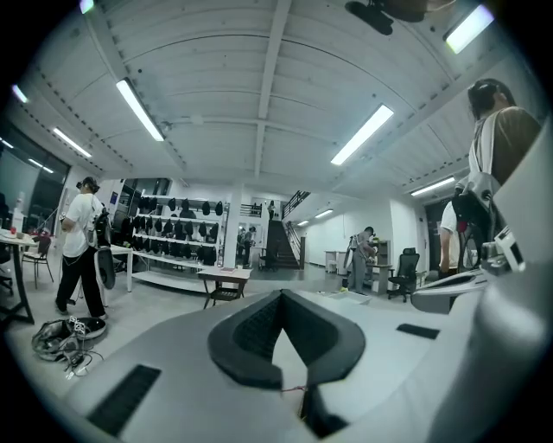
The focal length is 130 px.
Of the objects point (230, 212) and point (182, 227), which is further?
point (230, 212)

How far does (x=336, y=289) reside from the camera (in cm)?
304.0

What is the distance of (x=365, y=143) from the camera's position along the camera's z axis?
5.891 feet

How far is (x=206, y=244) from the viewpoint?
2.08 m

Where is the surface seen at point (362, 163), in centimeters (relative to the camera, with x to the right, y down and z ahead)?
(164.1, -119.7, 214.5)

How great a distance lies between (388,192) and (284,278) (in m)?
3.48

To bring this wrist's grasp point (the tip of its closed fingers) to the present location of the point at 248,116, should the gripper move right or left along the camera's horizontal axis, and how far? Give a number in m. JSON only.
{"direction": "left", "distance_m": 0.443}

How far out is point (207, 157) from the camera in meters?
2.47

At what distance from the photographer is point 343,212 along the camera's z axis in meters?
4.33

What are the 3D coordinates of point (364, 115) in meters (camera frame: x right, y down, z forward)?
(1.200, -1.524, 1.302)

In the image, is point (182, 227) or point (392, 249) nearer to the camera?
point (182, 227)

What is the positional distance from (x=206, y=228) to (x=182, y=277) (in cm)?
128.3

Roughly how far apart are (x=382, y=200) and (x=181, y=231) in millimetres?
4650

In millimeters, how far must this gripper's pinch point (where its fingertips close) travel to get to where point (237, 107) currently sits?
2182

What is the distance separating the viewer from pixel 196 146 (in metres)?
2.13

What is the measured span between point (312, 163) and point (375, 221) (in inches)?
90.96

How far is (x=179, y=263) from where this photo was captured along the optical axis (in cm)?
191.1

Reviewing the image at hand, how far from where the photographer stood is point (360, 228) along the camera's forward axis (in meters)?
3.53

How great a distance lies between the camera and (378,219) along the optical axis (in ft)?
9.68

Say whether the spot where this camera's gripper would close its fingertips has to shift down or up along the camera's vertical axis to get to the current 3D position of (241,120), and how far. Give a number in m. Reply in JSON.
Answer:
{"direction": "up", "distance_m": 1.527}

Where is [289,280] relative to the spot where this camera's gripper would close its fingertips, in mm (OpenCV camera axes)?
(250, 1297, 2859)

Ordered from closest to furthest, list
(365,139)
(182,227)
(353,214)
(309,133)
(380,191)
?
(365,139) < (309,133) < (182,227) < (380,191) < (353,214)

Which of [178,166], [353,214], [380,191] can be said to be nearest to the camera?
[178,166]

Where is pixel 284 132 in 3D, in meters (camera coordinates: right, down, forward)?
(0.105, -1.492, 1.863)

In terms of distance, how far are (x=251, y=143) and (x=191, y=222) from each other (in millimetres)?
1804

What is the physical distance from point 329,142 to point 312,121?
539 millimetres

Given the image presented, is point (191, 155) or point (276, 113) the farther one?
point (191, 155)
